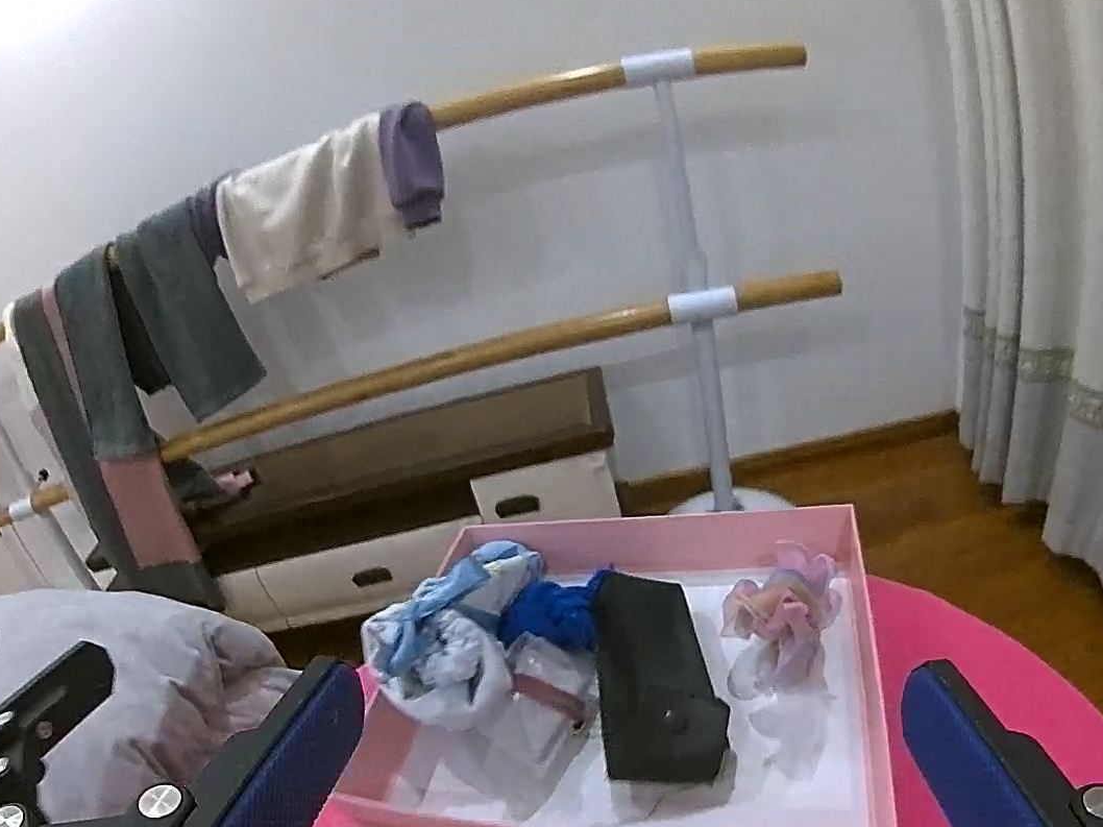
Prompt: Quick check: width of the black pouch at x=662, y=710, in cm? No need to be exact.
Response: That'd be about 6 cm.

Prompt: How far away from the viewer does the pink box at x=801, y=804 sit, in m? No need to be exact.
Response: About 0.31 m.

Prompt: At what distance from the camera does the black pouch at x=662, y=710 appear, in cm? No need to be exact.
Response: Roughly 35 cm from the viewpoint.

